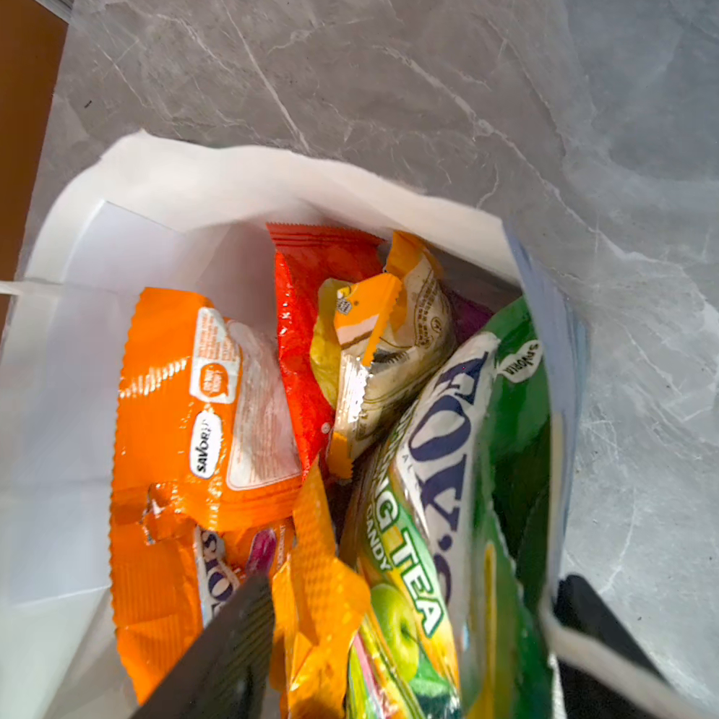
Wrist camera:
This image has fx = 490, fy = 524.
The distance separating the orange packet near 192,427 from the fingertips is 10.1 cm.
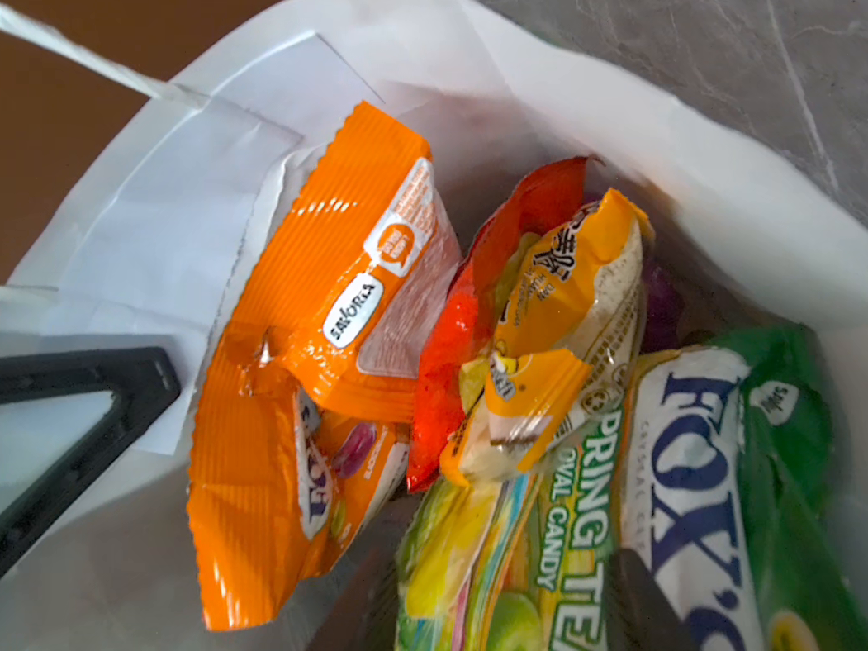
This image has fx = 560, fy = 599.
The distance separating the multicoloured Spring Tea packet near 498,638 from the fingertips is 4.1 cm.
